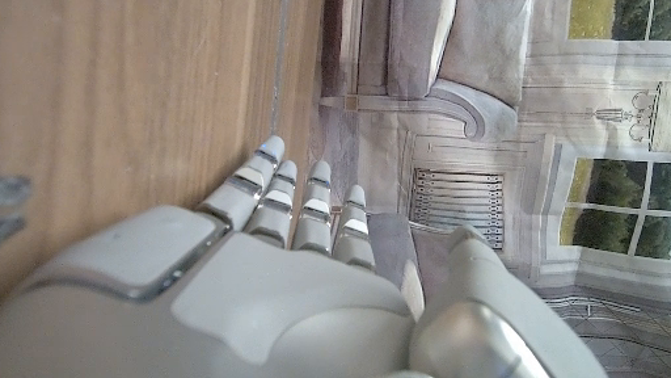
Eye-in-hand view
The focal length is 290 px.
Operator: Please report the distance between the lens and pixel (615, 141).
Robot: 47.6 cm, roughly.
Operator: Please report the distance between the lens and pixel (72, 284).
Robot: 5.5 cm, roughly.
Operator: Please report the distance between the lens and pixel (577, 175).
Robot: 49.9 cm, roughly.
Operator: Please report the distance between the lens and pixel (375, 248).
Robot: 52.8 cm, roughly.
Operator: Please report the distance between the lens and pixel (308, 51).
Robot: 40.5 cm, roughly.
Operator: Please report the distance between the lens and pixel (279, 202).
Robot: 12.1 cm, roughly.
